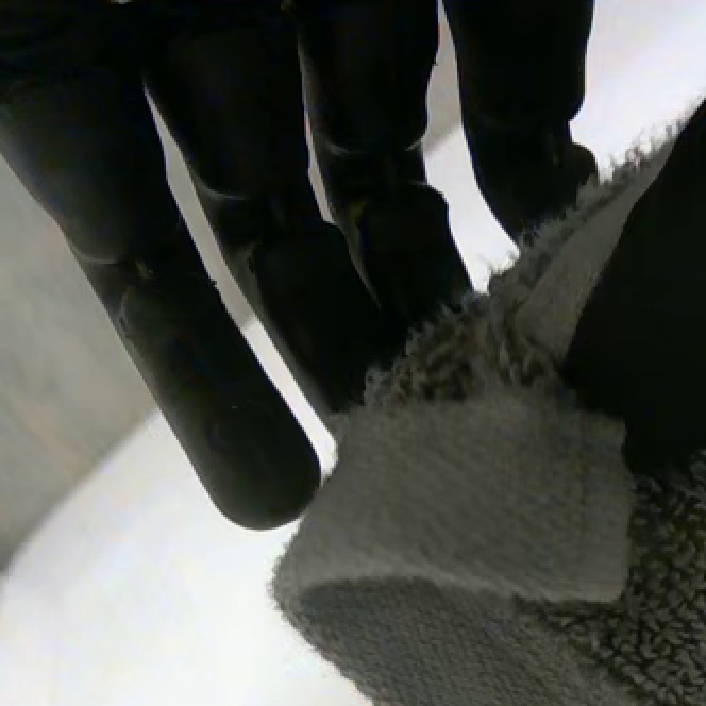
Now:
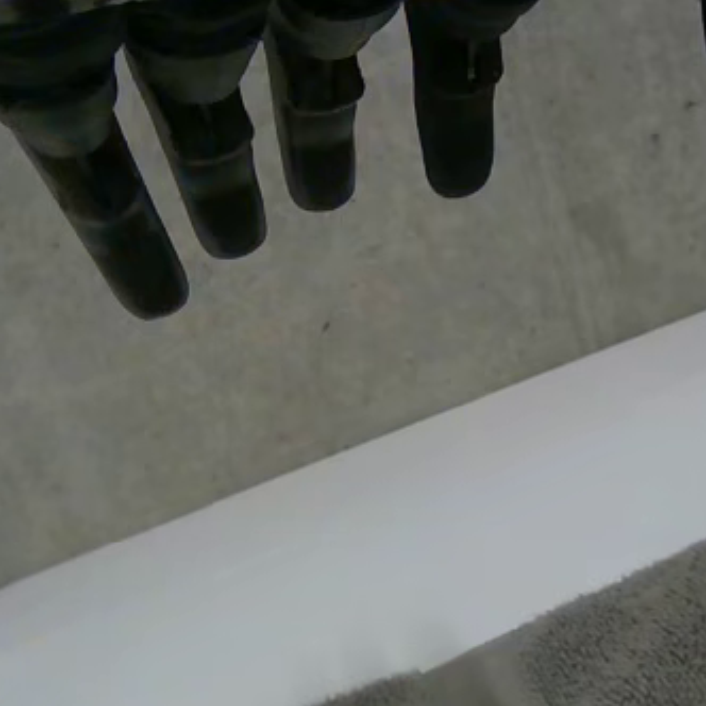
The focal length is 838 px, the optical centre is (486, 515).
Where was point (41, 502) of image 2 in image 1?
[40, 410]
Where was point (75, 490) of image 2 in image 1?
[71, 381]
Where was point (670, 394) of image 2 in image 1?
out of view
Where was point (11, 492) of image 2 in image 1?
[2, 409]
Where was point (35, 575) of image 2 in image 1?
[72, 493]
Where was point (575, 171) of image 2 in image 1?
out of view
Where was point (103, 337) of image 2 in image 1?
[16, 181]
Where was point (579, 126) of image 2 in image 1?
out of view
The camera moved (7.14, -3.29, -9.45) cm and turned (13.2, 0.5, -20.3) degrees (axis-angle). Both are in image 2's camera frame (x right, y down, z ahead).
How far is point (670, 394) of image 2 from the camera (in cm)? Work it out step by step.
In image 1: out of view, so can't triangulate
Depth: about 55.5 cm
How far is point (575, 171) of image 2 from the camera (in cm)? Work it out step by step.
In image 1: out of view, so can't triangulate
Depth: about 67.4 cm
